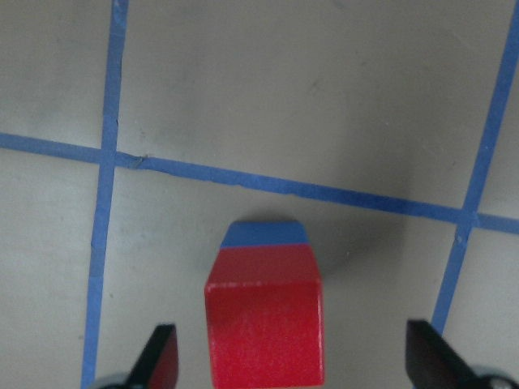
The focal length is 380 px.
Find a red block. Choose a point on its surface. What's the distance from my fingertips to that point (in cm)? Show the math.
Where the fingertips would meet: pixel (288, 330), depth ≈ 16.0 cm
Red block: pixel (263, 291), depth ≈ 15.6 cm
Ahead = object depth - fingertip depth = 15.6 - 16.0 = -0.4 cm
Right of the fingertips ≈ -1.1 cm
Down from the fingertips ≈ -1.8 cm
Straight-line distance = sqrt(ahead^2 + right^2 + down^2) = sqrt((-0.4)^2 + (-1.1)^2 + (-1.8)^2) = 2.1 cm
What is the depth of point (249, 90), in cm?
23.5
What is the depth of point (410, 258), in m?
0.251
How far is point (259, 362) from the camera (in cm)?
16.0
